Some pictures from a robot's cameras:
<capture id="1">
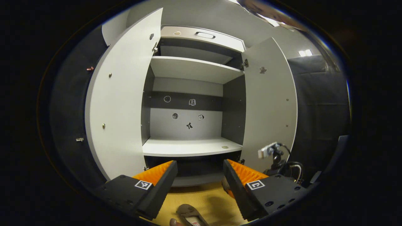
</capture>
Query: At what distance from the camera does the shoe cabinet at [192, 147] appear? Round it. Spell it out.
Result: forty-seven centimetres
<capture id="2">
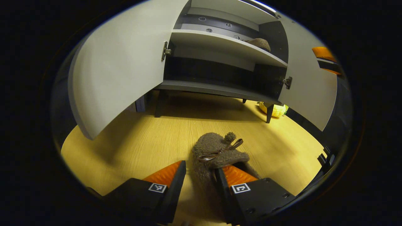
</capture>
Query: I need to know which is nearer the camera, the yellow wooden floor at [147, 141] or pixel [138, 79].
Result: pixel [138, 79]
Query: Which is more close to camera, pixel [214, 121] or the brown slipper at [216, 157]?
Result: the brown slipper at [216, 157]
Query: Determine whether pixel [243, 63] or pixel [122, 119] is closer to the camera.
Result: pixel [122, 119]
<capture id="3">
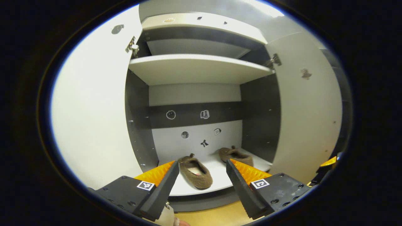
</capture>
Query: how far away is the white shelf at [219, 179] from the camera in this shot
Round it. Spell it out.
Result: thirty-two centimetres
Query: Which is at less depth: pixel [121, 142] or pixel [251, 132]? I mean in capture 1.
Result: pixel [121, 142]
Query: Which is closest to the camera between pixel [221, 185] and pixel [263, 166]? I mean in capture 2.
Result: pixel [221, 185]
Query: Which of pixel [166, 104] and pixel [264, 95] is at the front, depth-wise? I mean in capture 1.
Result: pixel [264, 95]
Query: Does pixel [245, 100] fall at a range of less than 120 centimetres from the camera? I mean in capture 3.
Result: yes
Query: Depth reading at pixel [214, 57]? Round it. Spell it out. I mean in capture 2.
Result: forty-eight centimetres
